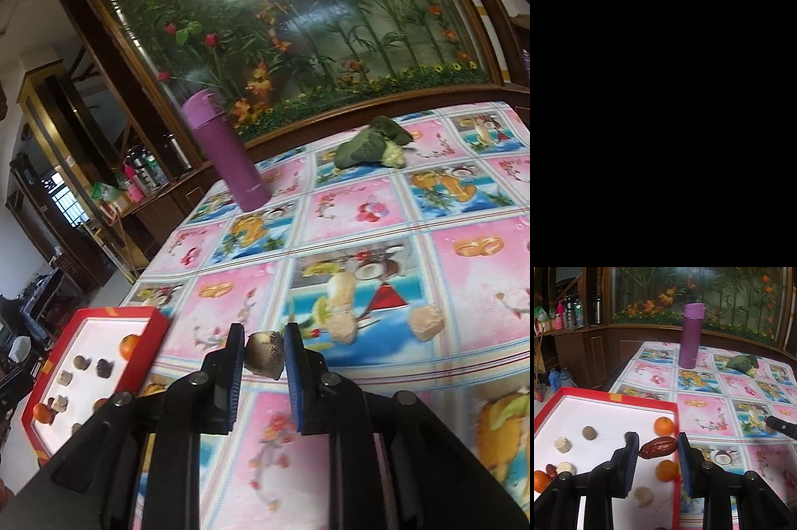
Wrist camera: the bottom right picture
Question: Work out how far the red tray at (585, 393) is from the camera's viewpoint. Use inches.
Answer: 11.5

Question: the depth at the spot at pixel (558, 473), in inches?
Answer: 5.8

Question: So how far away from us is the spot at pixel (774, 470) in this picture, in inches?
Answer: 8.1

Question: Depth to the red date at (659, 447), please. Use inches.
Answer: 4.5

